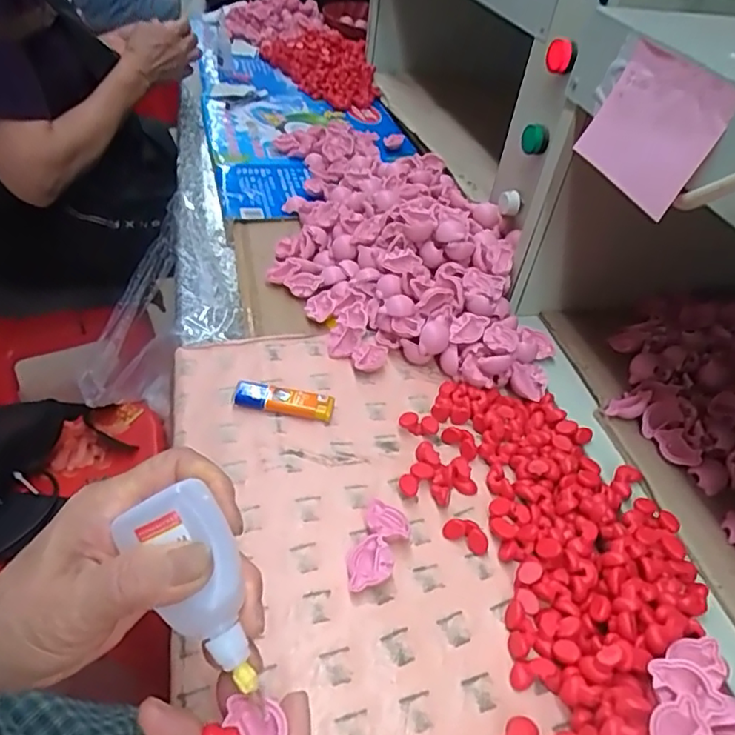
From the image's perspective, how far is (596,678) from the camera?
12.70 inches

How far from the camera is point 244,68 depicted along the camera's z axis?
118.6 cm

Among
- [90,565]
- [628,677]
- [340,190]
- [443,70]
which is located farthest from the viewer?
[443,70]

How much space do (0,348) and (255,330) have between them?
69.6 centimetres

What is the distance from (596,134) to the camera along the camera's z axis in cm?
40.3

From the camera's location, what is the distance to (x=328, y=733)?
1.016 ft

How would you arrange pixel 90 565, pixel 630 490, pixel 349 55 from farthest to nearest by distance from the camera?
pixel 349 55 → pixel 630 490 → pixel 90 565

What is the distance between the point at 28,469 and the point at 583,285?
25.59 inches

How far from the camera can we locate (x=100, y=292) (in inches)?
38.17

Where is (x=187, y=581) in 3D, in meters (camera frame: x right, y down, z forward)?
(-0.073, 0.087, 0.235)

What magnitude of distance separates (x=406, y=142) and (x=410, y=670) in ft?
2.49

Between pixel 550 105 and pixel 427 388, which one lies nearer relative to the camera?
pixel 427 388

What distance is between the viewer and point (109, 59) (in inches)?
37.18

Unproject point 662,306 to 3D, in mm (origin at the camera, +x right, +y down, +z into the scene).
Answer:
(305, -63, 602)

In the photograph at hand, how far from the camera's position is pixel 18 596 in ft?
0.78

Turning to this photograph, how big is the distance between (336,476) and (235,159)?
0.58 m

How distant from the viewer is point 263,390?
1.559 ft

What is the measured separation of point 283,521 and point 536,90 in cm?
53.7

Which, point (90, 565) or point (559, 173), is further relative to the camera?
point (559, 173)

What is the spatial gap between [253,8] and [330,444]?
52.15 inches

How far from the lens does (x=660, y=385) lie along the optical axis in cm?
49.7

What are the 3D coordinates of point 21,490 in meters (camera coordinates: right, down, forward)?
(-0.392, 0.139, 0.657)

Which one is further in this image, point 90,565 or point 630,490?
point 630,490
